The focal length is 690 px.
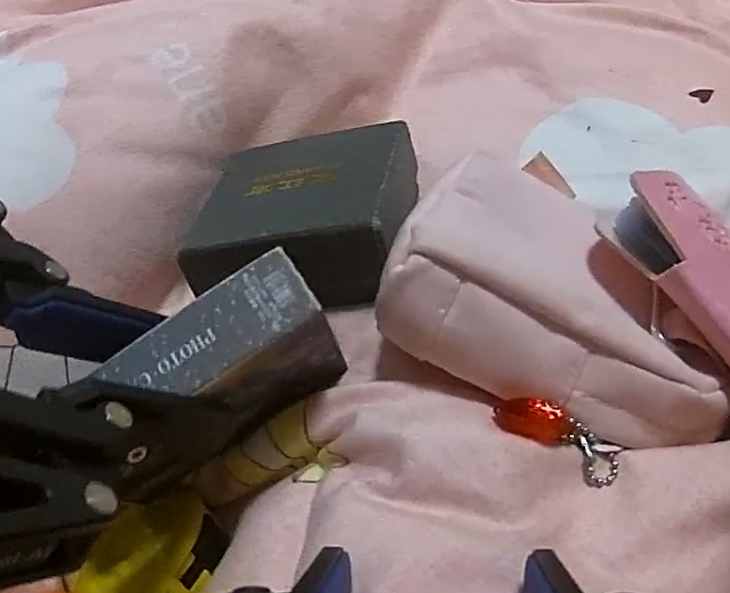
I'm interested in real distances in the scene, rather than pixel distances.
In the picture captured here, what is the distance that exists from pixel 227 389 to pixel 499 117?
0.189 m

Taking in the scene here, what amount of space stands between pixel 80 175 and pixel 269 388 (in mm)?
119

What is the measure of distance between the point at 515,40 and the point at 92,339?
0.830 ft

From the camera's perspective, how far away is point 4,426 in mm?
118

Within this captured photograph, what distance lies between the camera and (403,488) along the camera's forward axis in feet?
0.593

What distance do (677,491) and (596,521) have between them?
1.00 inches

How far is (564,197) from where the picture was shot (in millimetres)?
241

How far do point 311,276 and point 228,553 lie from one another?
93 millimetres

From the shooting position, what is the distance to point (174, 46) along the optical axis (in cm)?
28.3

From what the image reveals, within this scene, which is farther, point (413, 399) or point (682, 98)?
point (682, 98)

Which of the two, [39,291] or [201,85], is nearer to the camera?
[39,291]

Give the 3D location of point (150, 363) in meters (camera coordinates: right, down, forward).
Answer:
(-0.058, 0.017, 0.184)

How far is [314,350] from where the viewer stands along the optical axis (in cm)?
19.8

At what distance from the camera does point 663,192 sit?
0.708ft

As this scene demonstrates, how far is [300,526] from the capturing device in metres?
0.189

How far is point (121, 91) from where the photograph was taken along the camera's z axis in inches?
10.48

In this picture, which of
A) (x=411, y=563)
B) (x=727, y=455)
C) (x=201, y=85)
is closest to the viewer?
(x=411, y=563)

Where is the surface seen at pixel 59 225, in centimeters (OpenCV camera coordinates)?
(-11.1, -2.9, 24.0)

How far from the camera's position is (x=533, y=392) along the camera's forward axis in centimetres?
19.1

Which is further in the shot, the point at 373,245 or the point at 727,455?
the point at 373,245

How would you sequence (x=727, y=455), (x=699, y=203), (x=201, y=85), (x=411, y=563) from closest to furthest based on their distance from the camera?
1. (x=411, y=563)
2. (x=727, y=455)
3. (x=699, y=203)
4. (x=201, y=85)

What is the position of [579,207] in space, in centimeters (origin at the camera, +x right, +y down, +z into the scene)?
(7.5, -3.3, 24.0)

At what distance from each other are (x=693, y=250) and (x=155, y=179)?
194 millimetres
